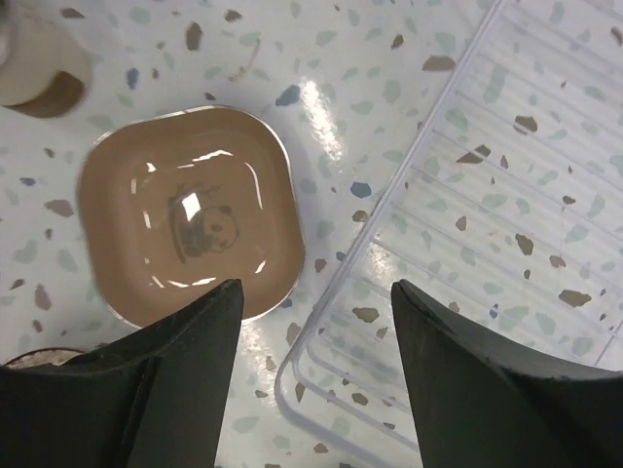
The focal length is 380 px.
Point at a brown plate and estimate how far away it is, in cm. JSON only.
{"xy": [187, 195], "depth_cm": 28.5}
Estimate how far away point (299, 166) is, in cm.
29.3
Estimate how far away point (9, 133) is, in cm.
29.1
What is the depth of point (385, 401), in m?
0.302
